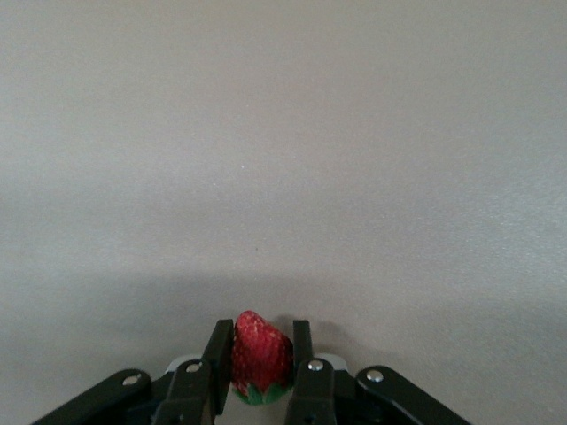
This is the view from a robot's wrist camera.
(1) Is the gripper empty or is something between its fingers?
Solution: The gripper has a strawberry between its fingers.
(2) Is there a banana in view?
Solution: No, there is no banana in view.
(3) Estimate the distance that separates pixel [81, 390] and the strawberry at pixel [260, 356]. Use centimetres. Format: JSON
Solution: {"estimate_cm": 14}
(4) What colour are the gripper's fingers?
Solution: Black
